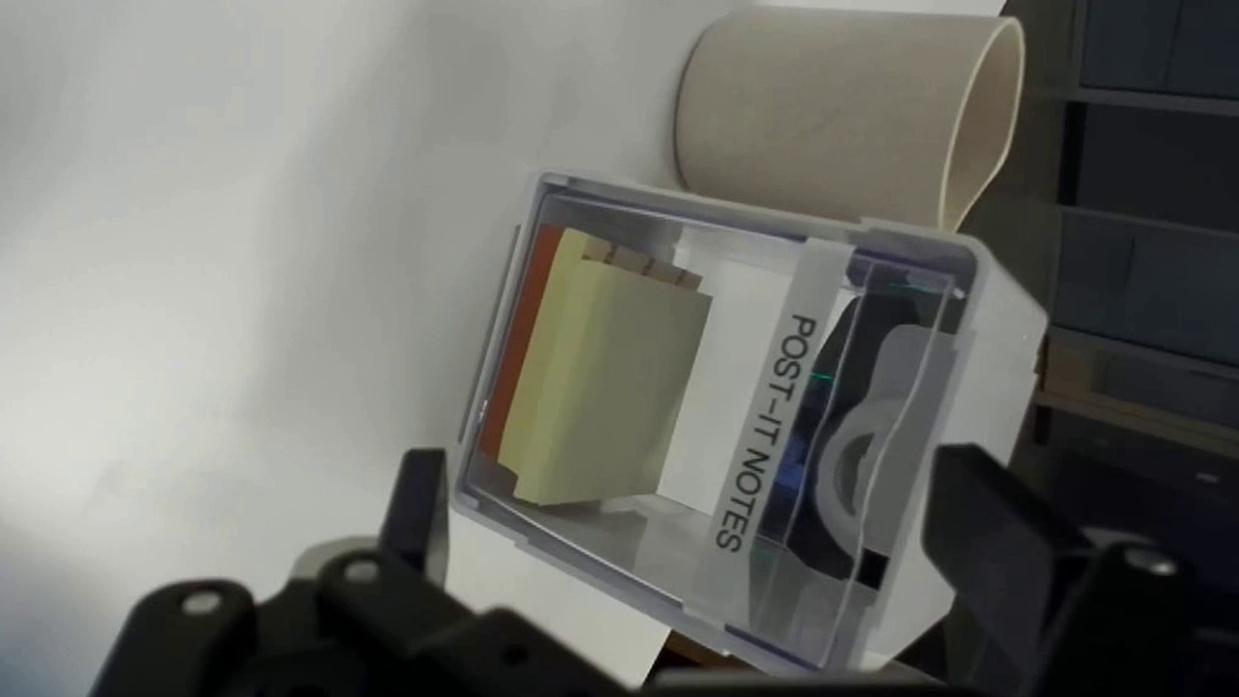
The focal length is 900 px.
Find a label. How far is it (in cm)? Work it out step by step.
Location: (782, 379)
Opposite edges: (715, 618), (823, 240)
Size in pixels = sqrt((823 - 715)**2 + (618 - 240)**2) = 393 px
Actual size ~ 10.0 cm
Depth = focal length * actual size / size in pixels = 900 * 10.0 / 393 = 22.9 cm
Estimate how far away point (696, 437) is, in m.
0.438
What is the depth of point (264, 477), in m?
0.236
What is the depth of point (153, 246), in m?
0.193
